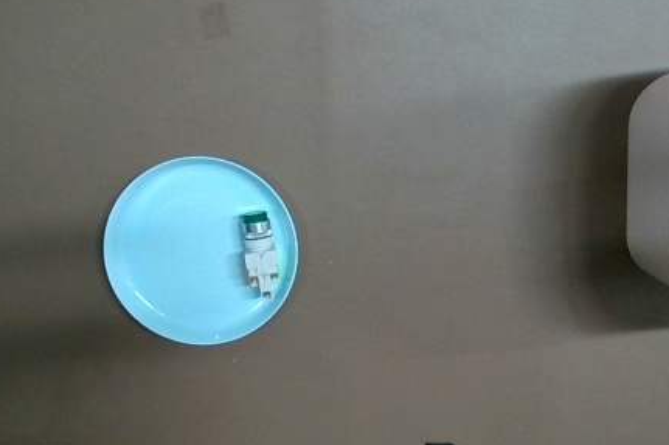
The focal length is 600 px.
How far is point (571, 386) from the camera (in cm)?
62.6
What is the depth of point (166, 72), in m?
0.555
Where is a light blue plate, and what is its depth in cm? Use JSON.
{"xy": [174, 245], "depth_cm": 58.5}
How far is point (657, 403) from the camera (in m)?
0.631
